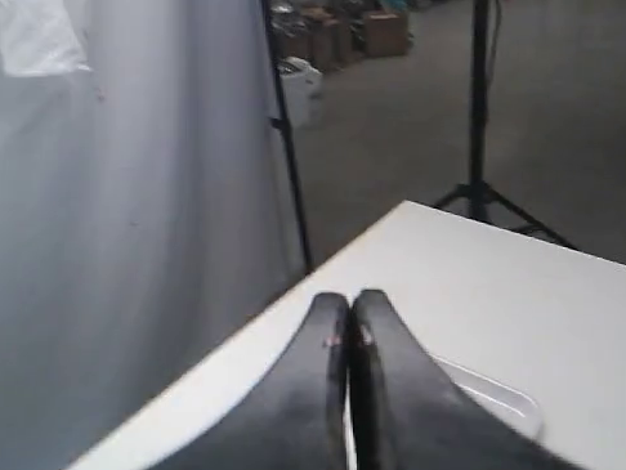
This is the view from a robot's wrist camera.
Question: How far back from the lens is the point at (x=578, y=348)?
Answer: The depth is 71.6 cm.

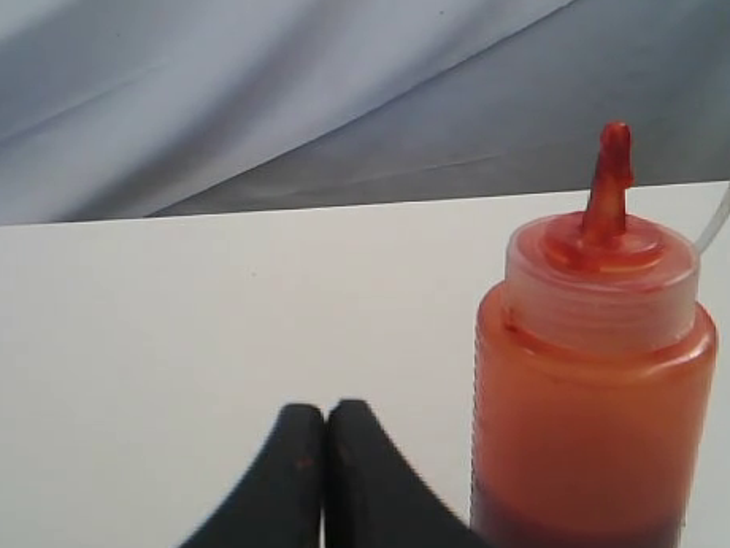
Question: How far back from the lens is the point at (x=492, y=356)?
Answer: The depth is 22.9 cm.

